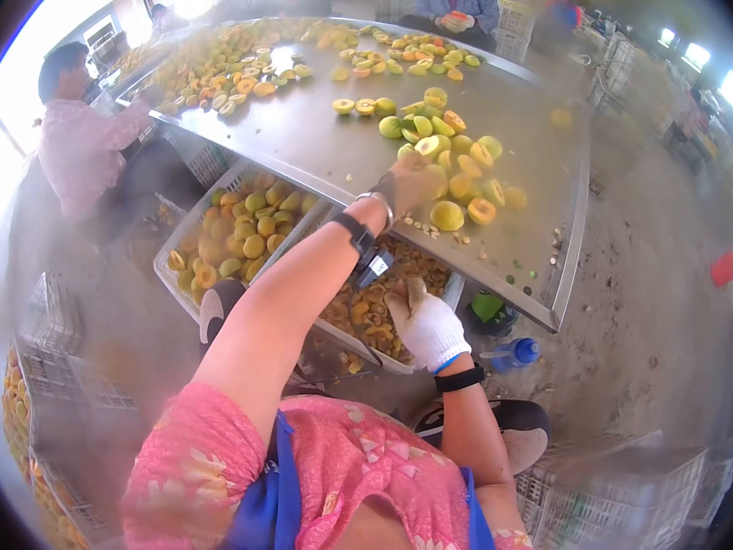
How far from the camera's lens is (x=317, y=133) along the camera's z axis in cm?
63.6

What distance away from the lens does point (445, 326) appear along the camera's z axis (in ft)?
1.15

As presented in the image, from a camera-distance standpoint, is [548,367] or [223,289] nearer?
[223,289]

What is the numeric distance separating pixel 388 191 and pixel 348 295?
0.40 m

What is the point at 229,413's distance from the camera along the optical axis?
0.17 m

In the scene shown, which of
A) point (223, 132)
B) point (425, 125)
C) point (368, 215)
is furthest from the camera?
point (223, 132)

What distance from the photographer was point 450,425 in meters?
0.32

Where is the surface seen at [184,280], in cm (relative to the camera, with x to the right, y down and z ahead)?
(-50.2, 1.5, 65.8)

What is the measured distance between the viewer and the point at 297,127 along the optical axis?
648 millimetres

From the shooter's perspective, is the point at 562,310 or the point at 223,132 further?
the point at 223,132

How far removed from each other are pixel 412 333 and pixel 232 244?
525 mm

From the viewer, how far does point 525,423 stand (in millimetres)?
323

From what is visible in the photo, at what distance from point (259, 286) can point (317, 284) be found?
0.234 ft

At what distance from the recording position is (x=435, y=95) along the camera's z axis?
64.8 cm

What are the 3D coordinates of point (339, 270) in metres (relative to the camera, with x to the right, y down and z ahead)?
(-0.034, -0.005, 0.352)

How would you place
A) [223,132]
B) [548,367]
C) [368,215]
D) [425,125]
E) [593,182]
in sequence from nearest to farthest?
[368,215] < [425,125] < [223,132] < [548,367] < [593,182]

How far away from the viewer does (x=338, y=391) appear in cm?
74.6

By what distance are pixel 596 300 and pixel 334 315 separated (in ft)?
3.29

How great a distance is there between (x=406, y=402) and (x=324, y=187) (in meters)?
0.62

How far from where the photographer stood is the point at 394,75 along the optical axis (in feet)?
2.52

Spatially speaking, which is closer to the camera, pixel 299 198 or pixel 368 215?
pixel 368 215

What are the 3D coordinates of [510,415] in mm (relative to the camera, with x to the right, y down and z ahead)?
(219, 217, 350)

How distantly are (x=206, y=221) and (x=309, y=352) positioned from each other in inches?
19.28
